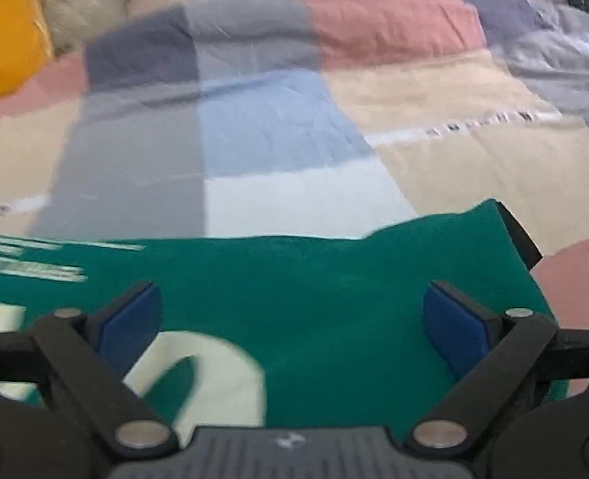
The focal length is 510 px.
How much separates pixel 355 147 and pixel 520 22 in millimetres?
412

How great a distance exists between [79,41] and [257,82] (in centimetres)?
52.2

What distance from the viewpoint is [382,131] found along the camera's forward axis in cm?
51.2

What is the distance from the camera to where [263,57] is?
64.1cm

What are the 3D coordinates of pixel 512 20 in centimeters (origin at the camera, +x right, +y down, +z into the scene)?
(33.7, -32.4, 66.3)

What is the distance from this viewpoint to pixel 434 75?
60.2cm

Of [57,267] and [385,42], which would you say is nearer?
[57,267]

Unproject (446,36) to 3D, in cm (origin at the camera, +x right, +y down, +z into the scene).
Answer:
(21.3, -27.6, 63.4)

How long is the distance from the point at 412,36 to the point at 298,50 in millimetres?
159

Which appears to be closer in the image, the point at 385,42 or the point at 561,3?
the point at 385,42

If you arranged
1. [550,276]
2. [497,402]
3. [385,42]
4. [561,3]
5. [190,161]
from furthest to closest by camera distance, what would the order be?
[561,3], [385,42], [190,161], [550,276], [497,402]

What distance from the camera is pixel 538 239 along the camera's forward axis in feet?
1.141

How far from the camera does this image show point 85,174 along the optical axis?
0.480 metres

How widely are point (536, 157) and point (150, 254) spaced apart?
37.3 cm

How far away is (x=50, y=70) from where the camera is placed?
67.7 centimetres

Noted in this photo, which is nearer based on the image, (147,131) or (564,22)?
(147,131)

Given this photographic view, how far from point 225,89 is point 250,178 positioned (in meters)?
0.216

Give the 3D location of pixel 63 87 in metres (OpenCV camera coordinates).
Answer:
(-0.332, -0.209, 0.641)

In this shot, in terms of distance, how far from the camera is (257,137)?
0.511 m

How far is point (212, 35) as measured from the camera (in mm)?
641

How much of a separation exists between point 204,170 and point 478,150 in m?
0.263

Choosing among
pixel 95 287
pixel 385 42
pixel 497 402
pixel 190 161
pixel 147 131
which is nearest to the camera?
pixel 497 402

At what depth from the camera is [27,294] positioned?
195 millimetres
